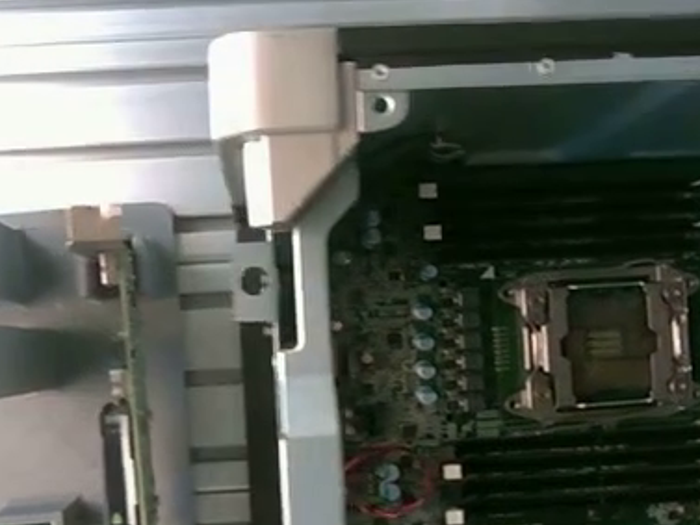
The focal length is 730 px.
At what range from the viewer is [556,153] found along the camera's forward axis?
14.59 inches

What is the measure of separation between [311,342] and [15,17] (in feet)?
0.900

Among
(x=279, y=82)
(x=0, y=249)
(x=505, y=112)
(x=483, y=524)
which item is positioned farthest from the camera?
(x=483, y=524)

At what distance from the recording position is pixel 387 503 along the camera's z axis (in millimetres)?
353

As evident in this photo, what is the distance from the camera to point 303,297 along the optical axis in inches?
8.90

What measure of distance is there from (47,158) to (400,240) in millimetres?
187

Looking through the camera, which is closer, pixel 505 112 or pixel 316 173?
pixel 316 173

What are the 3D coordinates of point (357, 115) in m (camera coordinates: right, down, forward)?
(0.002, -0.043, 0.222)

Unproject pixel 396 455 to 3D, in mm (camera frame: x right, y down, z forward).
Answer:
(23, 96, 357)

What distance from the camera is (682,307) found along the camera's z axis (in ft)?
1.235

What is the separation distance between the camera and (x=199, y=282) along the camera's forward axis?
0.376 metres

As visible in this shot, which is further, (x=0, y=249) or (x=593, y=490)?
(x=593, y=490)

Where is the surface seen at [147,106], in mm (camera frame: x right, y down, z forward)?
(-106, -81, 384)

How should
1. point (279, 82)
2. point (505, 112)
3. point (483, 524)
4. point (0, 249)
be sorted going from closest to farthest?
point (279, 82) → point (505, 112) → point (0, 249) → point (483, 524)

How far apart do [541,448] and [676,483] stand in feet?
0.233

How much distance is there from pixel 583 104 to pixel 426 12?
14.1cm

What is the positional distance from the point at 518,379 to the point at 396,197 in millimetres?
109

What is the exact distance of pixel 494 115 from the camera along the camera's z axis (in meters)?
0.305

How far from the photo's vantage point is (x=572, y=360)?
369 mm

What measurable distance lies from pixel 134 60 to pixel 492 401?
25.5cm

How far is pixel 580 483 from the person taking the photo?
364mm

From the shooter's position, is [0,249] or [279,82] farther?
[0,249]

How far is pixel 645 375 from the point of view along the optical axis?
1.219ft
